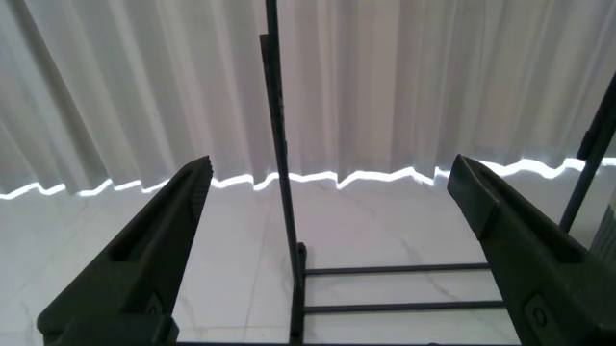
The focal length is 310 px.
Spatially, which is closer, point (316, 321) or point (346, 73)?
point (316, 321)

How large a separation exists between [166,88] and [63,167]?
660mm

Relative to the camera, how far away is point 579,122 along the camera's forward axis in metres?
1.333

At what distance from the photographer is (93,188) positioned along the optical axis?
1.495 meters

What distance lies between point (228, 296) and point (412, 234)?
0.692 meters

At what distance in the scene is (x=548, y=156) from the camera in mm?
1421

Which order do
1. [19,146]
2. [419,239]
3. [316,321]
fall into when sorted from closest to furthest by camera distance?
[316,321], [419,239], [19,146]

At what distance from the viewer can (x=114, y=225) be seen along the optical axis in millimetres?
1284

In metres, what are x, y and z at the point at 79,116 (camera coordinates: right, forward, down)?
(-1.001, 1.378, -0.267)

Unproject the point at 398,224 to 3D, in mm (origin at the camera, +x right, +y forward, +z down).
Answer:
(376, 1220, 191)

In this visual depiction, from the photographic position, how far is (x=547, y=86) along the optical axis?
1271mm

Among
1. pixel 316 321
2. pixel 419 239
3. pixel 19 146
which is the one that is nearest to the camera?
pixel 316 321

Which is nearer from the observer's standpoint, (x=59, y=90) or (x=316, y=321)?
(x=316, y=321)

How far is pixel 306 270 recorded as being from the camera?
1046 millimetres

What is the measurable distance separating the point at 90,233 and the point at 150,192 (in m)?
0.298

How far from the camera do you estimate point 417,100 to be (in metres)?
1.330

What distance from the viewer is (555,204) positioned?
123.7 centimetres

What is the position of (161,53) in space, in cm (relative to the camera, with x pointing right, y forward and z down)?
(-56.5, 122.8, -49.0)

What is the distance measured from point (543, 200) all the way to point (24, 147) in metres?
2.285

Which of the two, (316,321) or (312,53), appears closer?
(316,321)

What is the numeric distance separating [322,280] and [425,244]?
0.404 meters

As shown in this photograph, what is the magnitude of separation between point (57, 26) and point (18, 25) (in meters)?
0.133

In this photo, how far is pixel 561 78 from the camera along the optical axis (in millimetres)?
1245
